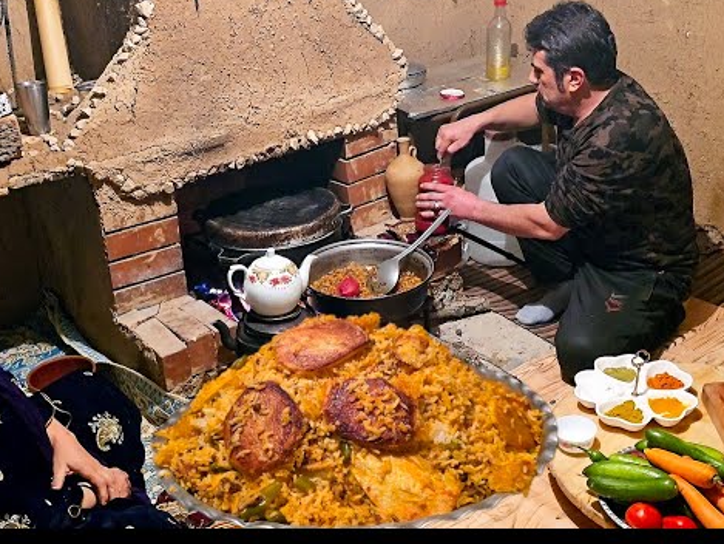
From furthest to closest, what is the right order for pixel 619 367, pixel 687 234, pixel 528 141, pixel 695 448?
pixel 528 141, pixel 687 234, pixel 619 367, pixel 695 448

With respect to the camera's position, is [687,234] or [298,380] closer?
[298,380]

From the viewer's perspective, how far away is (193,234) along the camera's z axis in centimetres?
356

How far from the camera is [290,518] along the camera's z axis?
2256 millimetres

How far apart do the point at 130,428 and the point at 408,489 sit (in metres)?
0.81

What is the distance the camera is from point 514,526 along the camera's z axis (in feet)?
7.53

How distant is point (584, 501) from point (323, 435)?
689mm

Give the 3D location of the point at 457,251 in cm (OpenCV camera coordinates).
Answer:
(38, -8, 342)

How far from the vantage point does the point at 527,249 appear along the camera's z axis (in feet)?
11.6

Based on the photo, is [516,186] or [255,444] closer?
[255,444]

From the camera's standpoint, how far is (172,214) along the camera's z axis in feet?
10.6

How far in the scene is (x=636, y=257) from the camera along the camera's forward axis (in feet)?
10.3

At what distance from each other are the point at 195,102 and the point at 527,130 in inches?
56.2

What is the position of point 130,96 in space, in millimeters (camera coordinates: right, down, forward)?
(-786, -595, 2965)

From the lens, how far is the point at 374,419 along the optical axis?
2.28m

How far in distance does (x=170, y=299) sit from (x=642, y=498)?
6.36ft

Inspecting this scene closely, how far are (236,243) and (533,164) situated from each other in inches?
49.1

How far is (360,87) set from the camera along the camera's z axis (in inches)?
138

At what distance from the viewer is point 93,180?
3014mm

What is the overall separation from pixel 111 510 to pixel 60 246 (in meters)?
1.51

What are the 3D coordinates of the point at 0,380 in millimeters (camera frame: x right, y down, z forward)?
(-834, 251, 2039)

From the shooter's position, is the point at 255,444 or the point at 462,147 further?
the point at 462,147

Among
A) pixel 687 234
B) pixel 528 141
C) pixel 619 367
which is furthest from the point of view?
pixel 528 141
